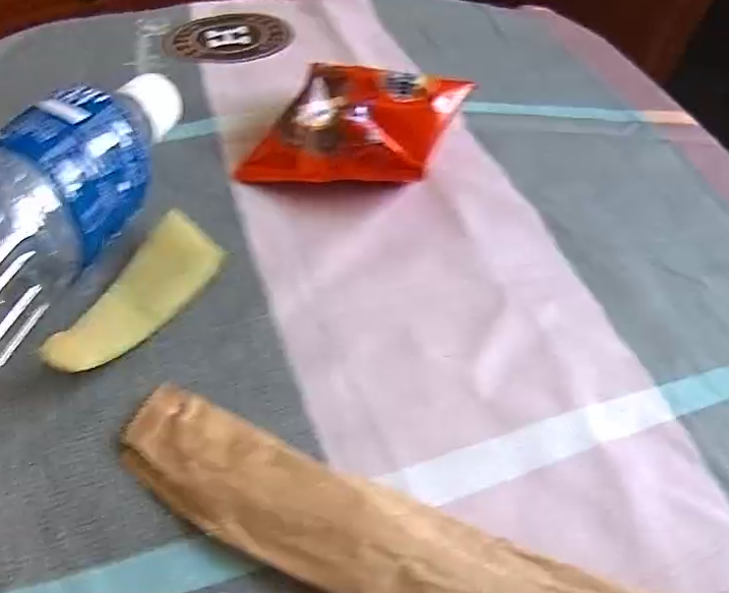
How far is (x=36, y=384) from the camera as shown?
195 millimetres

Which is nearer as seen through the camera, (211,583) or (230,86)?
(211,583)

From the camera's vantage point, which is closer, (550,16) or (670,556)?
(670,556)

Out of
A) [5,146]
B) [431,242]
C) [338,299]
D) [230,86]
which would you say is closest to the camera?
[5,146]

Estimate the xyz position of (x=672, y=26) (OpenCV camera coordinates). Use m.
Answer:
(0.521, -0.527, 0.978)

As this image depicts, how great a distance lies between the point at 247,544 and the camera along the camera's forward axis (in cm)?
16.2

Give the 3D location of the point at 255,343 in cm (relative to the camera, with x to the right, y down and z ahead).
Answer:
(-3.8, 1.5, 21.7)

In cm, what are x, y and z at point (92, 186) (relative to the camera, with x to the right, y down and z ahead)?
(-9.4, -4.1, 19.8)

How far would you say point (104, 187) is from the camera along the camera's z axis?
8.04 inches

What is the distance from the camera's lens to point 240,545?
162 millimetres

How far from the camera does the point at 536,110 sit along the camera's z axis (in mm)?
369

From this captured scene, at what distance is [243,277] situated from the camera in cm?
23.8

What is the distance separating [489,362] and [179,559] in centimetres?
12.8

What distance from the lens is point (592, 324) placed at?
0.246 metres

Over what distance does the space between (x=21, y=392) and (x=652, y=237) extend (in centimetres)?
29.2

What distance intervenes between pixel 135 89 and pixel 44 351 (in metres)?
0.120

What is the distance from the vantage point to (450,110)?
300mm

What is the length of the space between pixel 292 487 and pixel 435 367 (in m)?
0.072

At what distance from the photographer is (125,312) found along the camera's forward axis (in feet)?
0.700

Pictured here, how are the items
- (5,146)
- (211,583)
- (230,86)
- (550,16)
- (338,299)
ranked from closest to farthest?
(211,583)
(5,146)
(338,299)
(230,86)
(550,16)

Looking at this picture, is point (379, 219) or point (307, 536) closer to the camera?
point (307, 536)

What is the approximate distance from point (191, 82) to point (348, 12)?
14.9 centimetres

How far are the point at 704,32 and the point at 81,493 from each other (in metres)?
1.131
